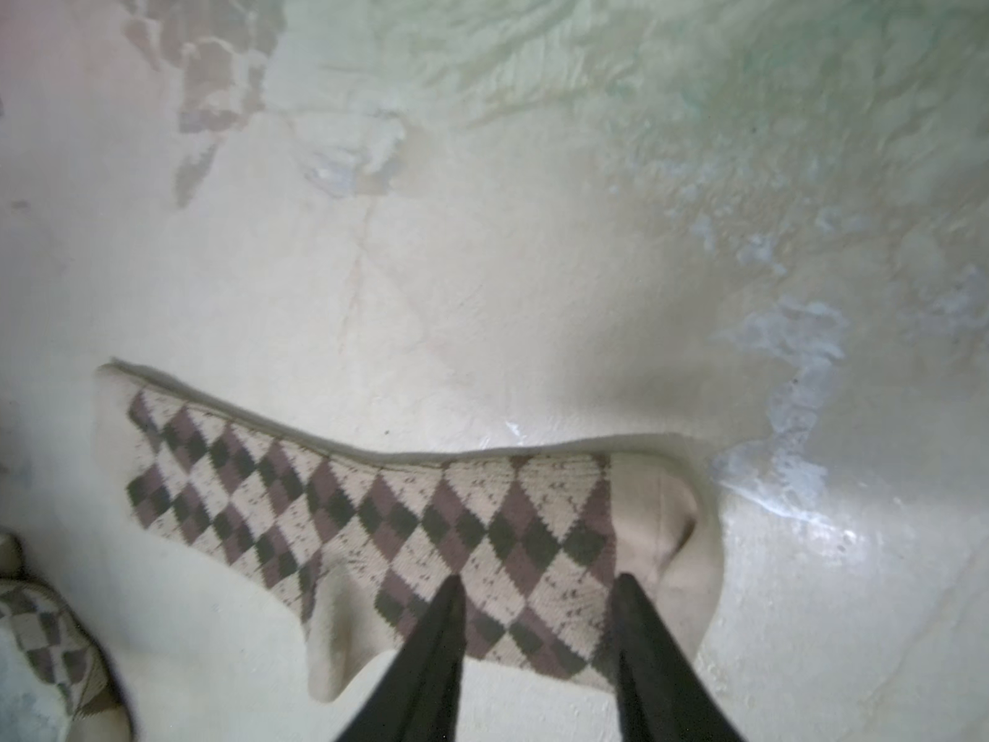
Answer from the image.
Is the brown-tan argyle sock near 349,532 at a distance of less than 5 centimetres from the tips of the gripper fingers?
Answer:
No
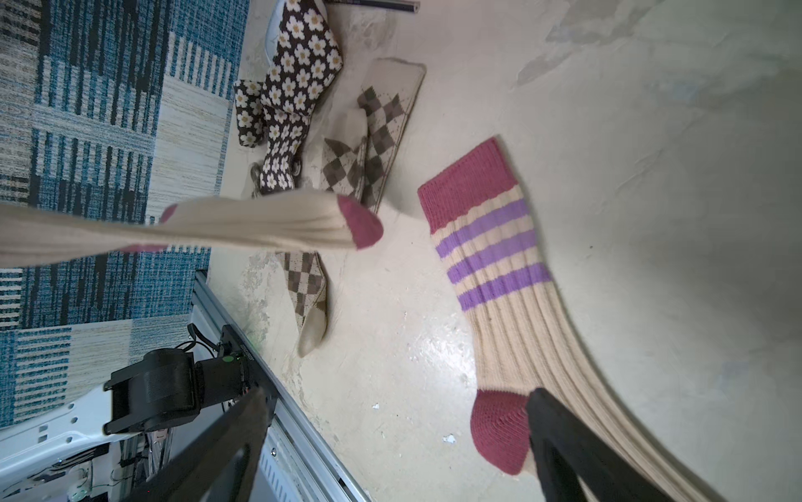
Is the sock near 527,349 at a distance of less than 30 centimetres from the tips of the gripper fingers?
Answer:
Yes
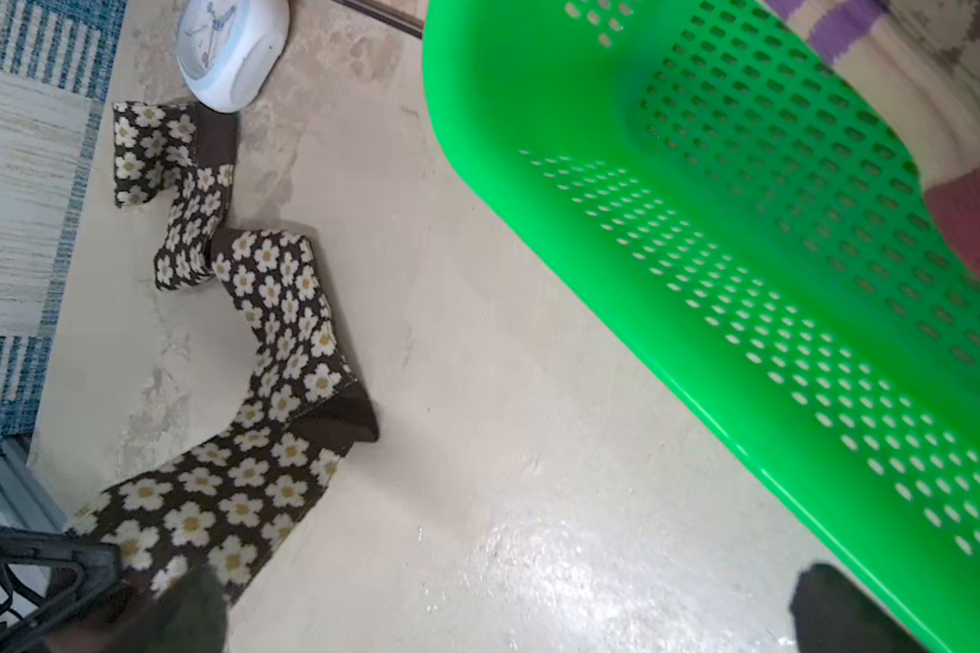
Is the clock at a distance of less than 20 centimetres from the tips of the gripper fingers?
Answer:
No
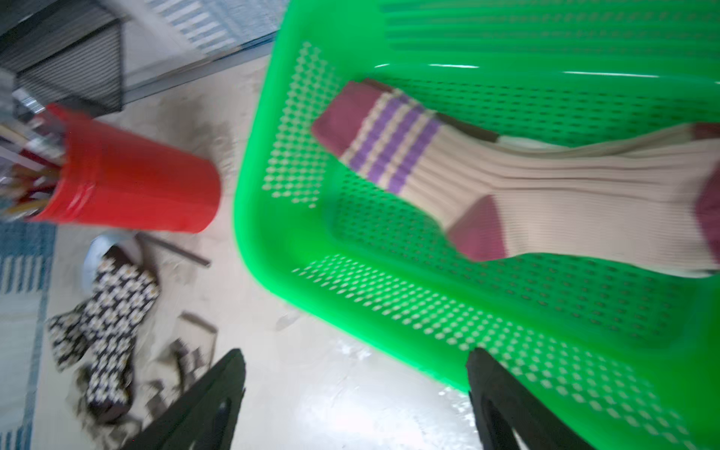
Is the sock near 623,202 at a distance of less than 40 centimetres from the tips of the gripper fingers?
Answer:
Yes
